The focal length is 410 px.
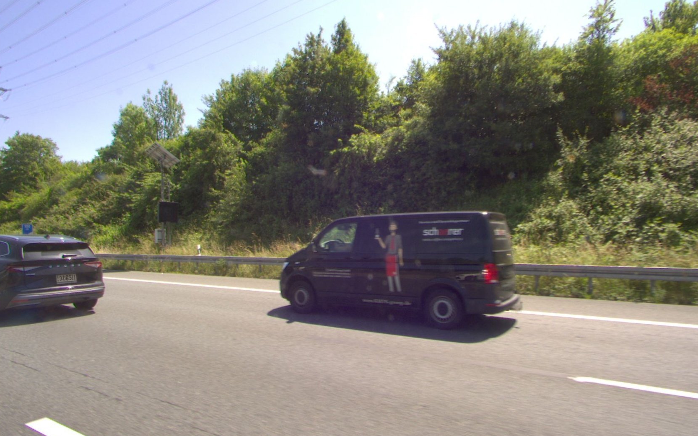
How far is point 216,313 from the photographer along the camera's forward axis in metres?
8.44

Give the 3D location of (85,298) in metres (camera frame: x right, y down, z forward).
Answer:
(-5.33, 1.58, 8.38)

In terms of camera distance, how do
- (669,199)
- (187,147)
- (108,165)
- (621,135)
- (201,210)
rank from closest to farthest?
(669,199) → (621,135) → (201,210) → (187,147) → (108,165)

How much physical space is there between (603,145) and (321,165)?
1387 cm

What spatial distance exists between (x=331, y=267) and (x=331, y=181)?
1460cm

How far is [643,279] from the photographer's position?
10023mm

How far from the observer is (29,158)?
5452 cm

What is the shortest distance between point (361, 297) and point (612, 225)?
10.6 m

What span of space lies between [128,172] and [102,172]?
5.81m

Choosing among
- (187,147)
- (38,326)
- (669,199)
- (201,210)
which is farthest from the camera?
(187,147)

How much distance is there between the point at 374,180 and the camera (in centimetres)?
2137

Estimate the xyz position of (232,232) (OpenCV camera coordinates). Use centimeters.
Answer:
(-673, 82, 2389)

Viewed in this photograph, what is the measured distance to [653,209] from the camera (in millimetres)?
13633

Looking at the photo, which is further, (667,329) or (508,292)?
(667,329)

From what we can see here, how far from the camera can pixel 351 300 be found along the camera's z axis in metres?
7.68

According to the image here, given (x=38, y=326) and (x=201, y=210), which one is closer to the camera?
(x=38, y=326)

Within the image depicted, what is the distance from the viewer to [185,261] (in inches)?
774

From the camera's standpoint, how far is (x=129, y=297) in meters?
11.0

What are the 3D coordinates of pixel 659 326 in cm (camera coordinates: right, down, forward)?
(540, 181, 698)

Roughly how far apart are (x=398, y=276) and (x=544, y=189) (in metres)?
13.0

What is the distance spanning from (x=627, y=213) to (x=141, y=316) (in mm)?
14789

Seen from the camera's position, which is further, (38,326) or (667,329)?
(38,326)

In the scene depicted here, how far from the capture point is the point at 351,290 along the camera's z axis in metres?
7.70
